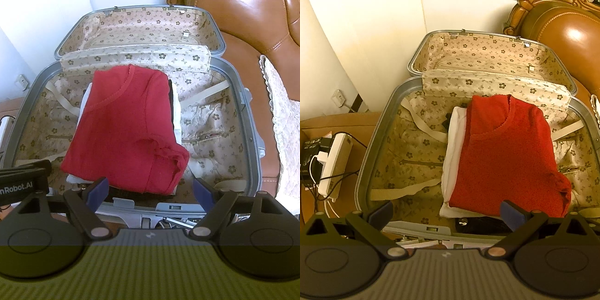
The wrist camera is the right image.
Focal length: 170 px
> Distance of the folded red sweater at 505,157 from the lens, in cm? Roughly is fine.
Roughly 28 cm.
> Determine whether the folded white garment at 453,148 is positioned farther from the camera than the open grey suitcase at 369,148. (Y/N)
Y
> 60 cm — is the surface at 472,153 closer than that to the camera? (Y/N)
Y
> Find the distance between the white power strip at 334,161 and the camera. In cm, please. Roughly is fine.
Its depth is about 37 cm.
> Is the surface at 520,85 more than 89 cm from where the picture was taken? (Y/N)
N
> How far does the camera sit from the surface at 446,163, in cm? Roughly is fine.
It's roughly 35 cm from the lens.
